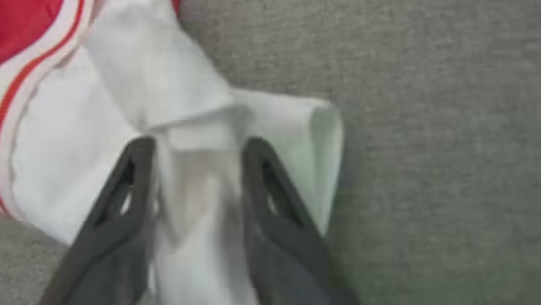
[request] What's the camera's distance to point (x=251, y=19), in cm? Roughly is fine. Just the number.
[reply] 16
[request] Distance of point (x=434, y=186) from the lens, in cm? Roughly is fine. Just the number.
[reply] 13
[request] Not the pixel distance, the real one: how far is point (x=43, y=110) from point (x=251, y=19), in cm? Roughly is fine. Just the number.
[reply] 7
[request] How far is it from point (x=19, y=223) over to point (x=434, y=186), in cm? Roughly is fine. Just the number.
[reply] 12
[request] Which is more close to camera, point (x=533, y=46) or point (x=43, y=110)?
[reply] point (x=43, y=110)
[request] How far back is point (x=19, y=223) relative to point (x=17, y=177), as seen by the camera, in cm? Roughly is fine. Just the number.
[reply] 3
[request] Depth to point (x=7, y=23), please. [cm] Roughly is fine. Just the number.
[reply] 16
